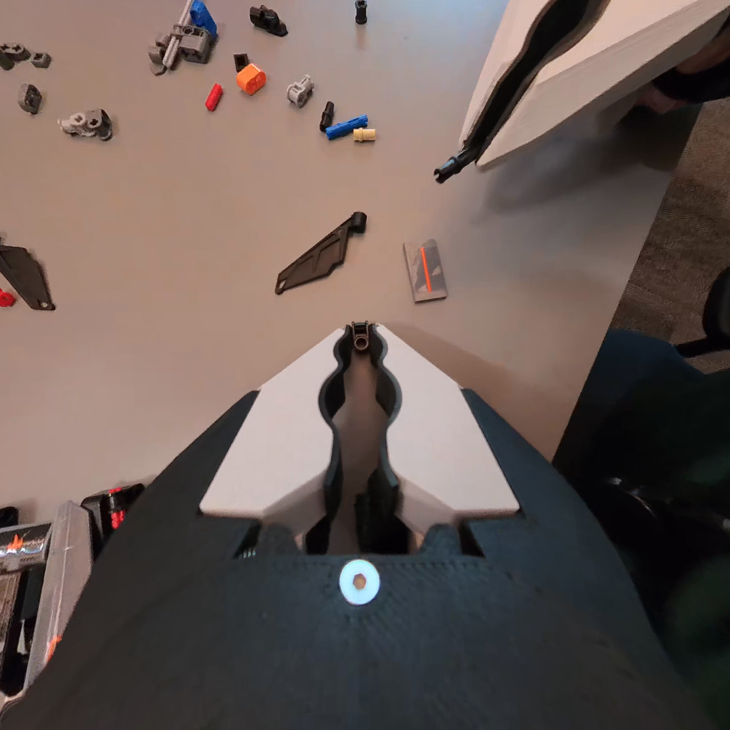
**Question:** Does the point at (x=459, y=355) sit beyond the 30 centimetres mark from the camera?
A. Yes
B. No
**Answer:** B.

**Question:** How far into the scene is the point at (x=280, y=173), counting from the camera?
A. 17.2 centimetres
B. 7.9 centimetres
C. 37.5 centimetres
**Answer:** A.

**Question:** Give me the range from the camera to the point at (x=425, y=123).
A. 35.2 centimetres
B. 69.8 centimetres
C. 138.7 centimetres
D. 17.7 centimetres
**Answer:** D.

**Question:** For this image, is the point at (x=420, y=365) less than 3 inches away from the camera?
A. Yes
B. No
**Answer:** B.

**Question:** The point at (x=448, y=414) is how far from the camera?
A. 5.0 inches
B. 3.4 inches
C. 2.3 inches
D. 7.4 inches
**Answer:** B.

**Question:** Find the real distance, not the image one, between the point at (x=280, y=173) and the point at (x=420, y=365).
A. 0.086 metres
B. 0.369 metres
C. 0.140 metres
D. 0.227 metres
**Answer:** C.

